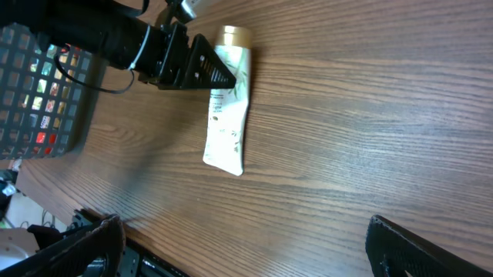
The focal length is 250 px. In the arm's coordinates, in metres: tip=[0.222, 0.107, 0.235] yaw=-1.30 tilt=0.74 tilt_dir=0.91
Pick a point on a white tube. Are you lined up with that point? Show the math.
White tube: pixel (228, 102)
Where the gripper would land if lowered straight down: (339, 191)
Error right in the picture: about -0.146 m
Error up in the picture: about 0.125 m
Picture right, in the arm's axes = (cos(yaw), sin(yaw)) = (cos(-1.30), sin(-1.30)) = (0.267, -0.964)
Picture up, in the arm's axes = (-sin(yaw), cos(yaw)) = (0.964, 0.267)
Move = error right * picture right + error up * picture up = -0.146 * (0.267, -0.964) + 0.125 * (0.964, 0.267) = (0.082, 0.174) m
Target = tip + move = (0.222, 0.107) + (0.082, 0.174) = (0.304, 0.281) m
Length of the move = sqrt(0.082^2 + 0.174^2) = 0.192 m
Lined up (within 0.02 m)? 0.192 >= 0.02, so no
